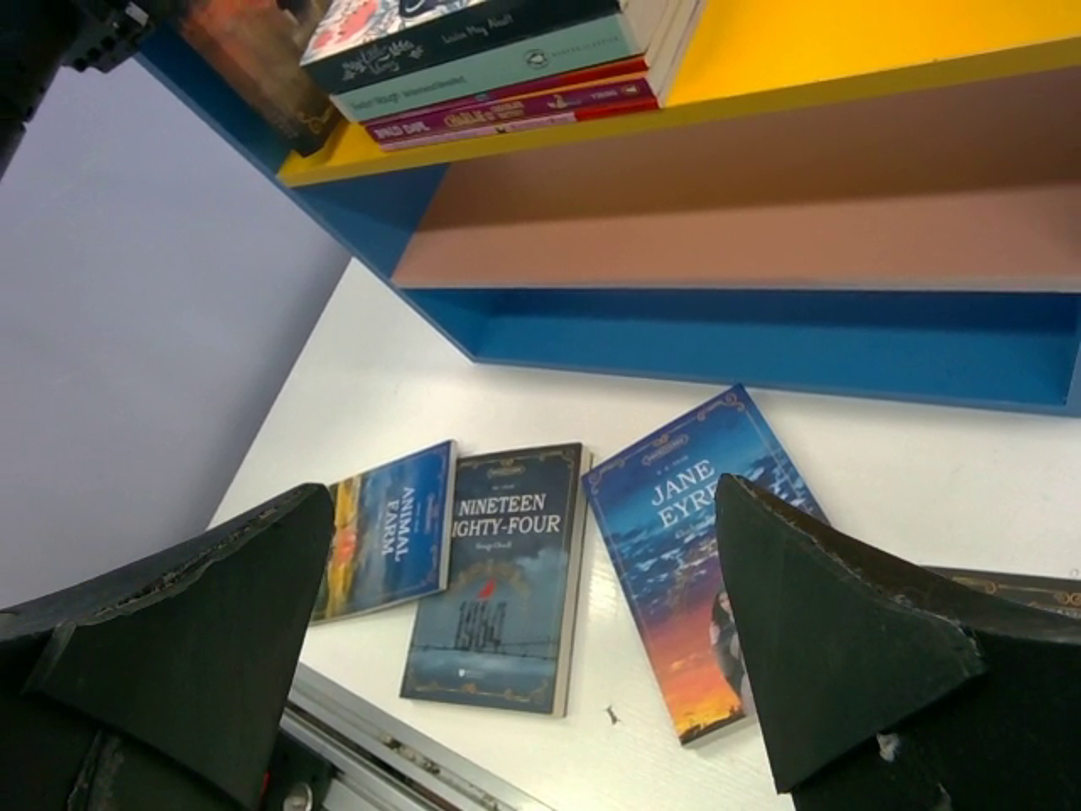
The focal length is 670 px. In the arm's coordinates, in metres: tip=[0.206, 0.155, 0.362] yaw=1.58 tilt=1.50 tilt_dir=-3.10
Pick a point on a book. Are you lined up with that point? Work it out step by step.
Book: pixel (494, 637)
Where the gripper would land if lowered straight down: (823, 729)
Gap right in the image ≈ -0.218 m
Gap up in the image ≈ 0.082 m
Image right, in the arm's axes = (cos(yaw), sin(yaw)) = (cos(1.58), sin(1.58)) = (-0.009, 1.000)
Image up, in the arm's axes = (-sin(yaw), cos(yaw)) = (-1.000, -0.009)
Move = gap right × image right + gap up × image up = -0.218 × (-0.009, 1.000) + 0.082 × (-1.000, -0.009) = (-0.080, -0.219) m
Target = tip + move = (0.206, 0.155) + (-0.080, -0.219) = (0.126, -0.064) m
Distance to move = √((-0.080)² + (-0.219)²) = 0.233 m
Lined up (within 0.02 m)? 0.233 ≥ 0.02, so no
